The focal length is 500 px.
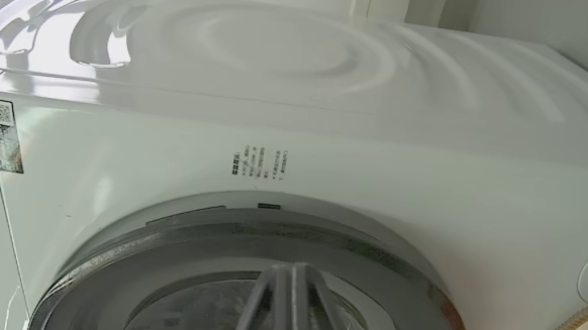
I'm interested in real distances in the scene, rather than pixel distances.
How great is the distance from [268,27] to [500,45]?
1.113ft

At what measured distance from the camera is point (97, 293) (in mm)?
444

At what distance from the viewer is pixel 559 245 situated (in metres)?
0.474

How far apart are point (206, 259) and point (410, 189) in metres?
0.191

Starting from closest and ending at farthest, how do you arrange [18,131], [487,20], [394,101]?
1. [18,131]
2. [394,101]
3. [487,20]

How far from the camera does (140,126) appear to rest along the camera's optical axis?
1.323 feet

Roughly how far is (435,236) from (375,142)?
0.391 ft

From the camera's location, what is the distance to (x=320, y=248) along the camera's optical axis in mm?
412

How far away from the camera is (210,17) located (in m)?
0.627

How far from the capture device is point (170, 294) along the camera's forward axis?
47.6cm

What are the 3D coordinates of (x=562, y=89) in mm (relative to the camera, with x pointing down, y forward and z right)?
(-86, 582, 305)

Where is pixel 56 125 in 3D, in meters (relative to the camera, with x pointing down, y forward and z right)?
(-0.032, 0.398, -0.196)

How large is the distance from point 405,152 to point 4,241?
0.383 m

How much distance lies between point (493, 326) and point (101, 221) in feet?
1.378

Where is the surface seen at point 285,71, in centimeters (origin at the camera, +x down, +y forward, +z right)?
(-9.3, 50.1, -1.1)

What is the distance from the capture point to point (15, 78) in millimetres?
409

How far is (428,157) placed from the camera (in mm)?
426

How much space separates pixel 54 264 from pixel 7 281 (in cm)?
6.2

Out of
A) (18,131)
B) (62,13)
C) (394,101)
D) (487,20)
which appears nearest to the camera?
(18,131)

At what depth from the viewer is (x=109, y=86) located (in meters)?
0.415

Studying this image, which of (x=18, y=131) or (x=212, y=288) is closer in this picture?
(x=18, y=131)

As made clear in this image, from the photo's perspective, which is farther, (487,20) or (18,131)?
(487,20)

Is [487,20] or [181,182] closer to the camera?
[181,182]
